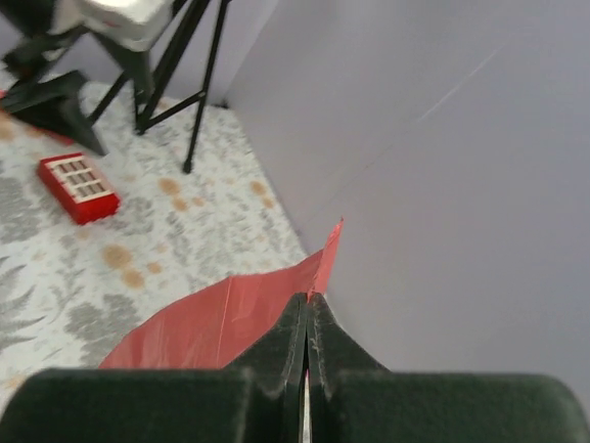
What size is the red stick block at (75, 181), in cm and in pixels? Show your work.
Real size ≈ 10.4 cm
Edges: (55, 156), (104, 217)
Size in the image = √((104 − 55)² + (217 − 156)²) = 78 px
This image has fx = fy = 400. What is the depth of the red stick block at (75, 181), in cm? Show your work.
Distance = focal length × real size / size in the image = 400 × 10.4 / 78 = 53.3 cm
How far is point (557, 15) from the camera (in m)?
0.525
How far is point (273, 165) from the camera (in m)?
0.881
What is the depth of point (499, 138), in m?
0.582
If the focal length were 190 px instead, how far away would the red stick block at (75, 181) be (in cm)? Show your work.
Distance = focal length × real size / size in the image = 190 × 10.4 / 78 = 25.3 cm
